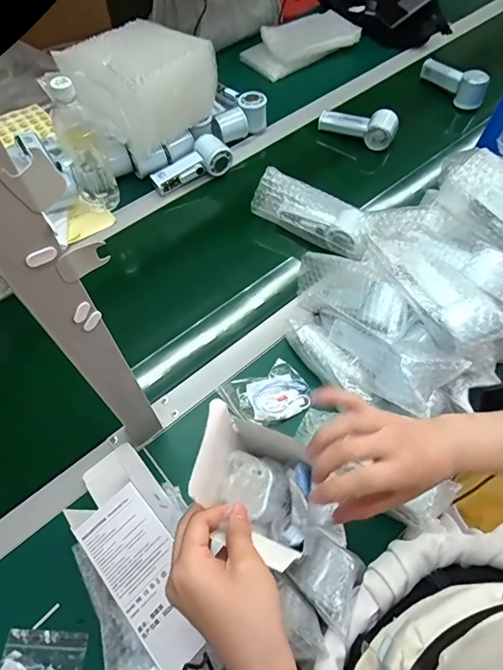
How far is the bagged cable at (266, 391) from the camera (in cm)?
60.9
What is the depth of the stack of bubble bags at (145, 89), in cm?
75.5
